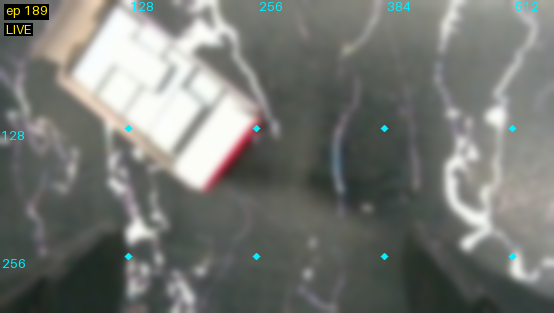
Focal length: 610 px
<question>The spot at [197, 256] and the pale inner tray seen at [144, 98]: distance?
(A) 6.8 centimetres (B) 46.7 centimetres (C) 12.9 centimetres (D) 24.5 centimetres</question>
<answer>(A)</answer>
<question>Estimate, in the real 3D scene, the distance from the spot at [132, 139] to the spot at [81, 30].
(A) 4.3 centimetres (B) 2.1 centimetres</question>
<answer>(A)</answer>
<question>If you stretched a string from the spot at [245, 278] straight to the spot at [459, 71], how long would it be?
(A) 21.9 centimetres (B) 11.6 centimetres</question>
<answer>(B)</answer>
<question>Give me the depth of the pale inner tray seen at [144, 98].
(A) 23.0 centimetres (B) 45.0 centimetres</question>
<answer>(A)</answer>
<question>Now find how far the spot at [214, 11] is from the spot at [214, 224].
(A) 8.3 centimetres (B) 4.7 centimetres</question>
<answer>(A)</answer>
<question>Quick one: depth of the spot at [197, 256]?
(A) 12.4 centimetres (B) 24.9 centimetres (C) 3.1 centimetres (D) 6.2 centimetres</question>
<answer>(B)</answer>
